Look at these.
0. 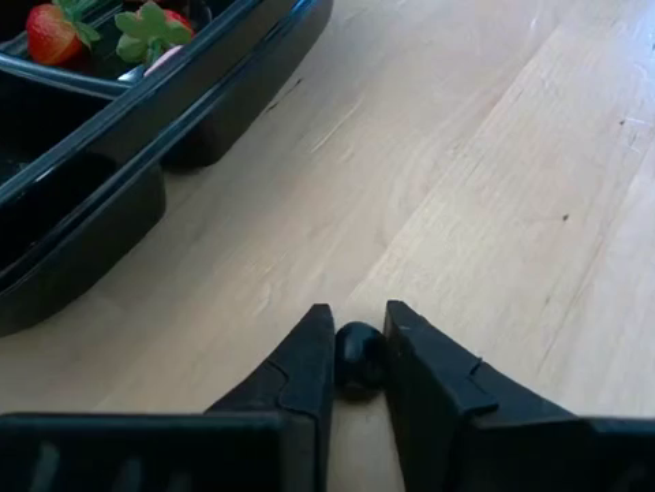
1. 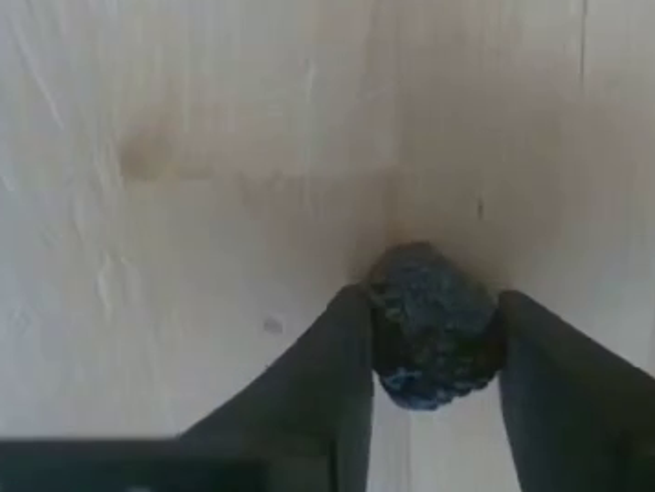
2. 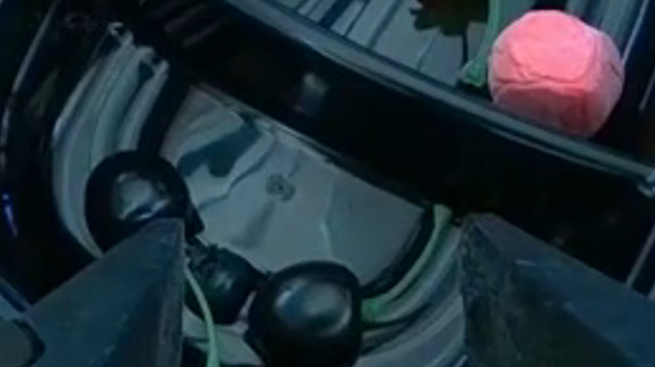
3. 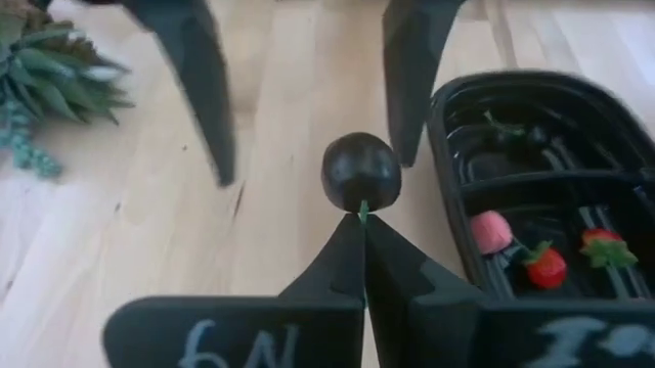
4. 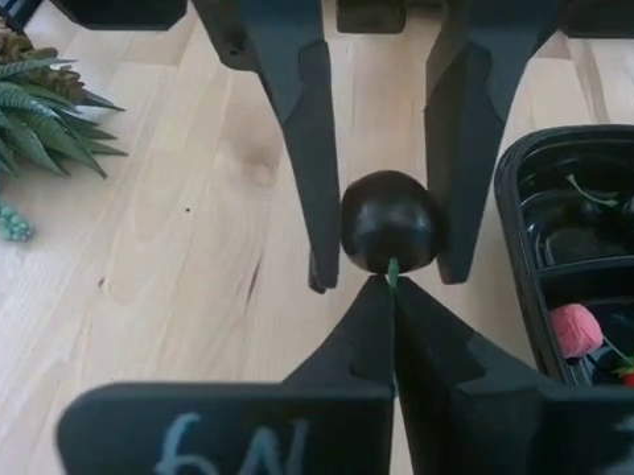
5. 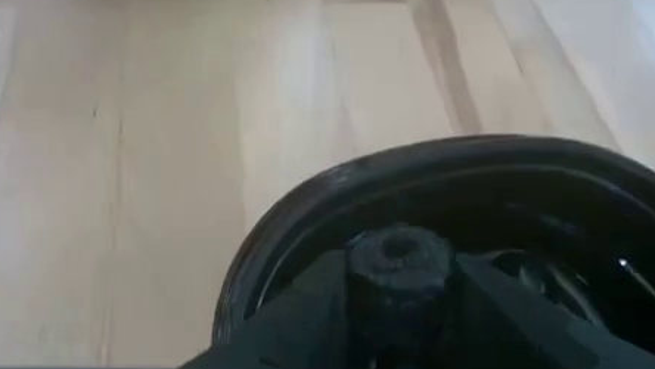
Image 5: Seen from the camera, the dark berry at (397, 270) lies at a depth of 96 mm.
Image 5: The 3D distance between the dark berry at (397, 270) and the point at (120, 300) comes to 105 mm.
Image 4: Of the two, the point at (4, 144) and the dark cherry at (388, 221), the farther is the point at (4, 144).
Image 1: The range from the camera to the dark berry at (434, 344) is 93 mm.
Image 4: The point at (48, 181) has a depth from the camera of 290 mm.
